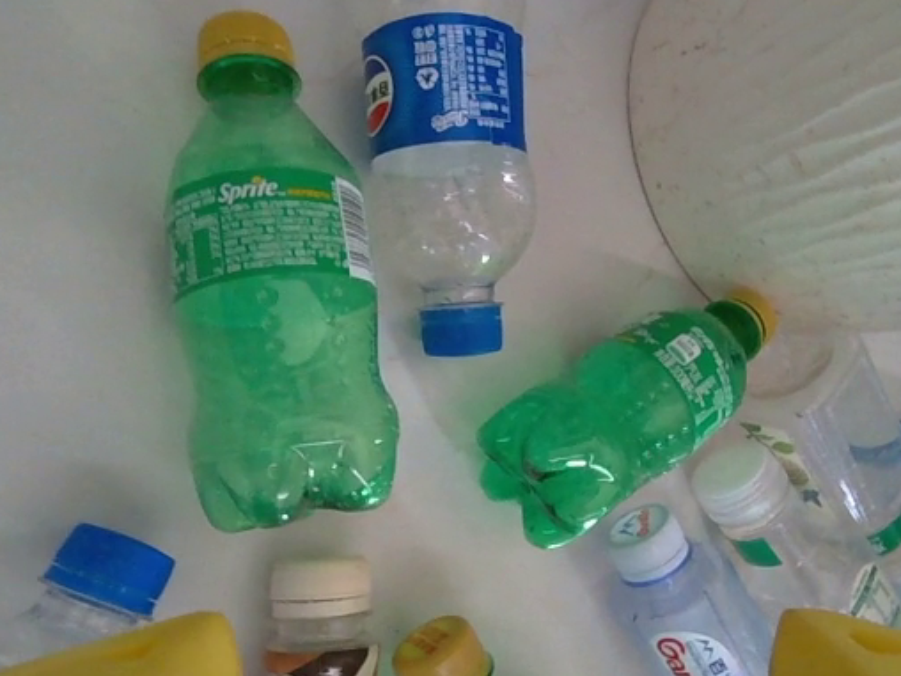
In the camera view, does sliding the green Sprite bottle located at (275, 295) toward the blue label located at (442, 70) mean moving it left or right? Answer: right
If this image were shown on a transparent display and viewed from its back, is the green Sprite bottle located at (275, 295) to the right or left of the blue label located at (442, 70)? Answer: right
Reading the photo row by row from the bottom, which of the blue label located at (442, 70) or the green Sprite bottle located at (275, 295) would you reach first? Answer: the green Sprite bottle
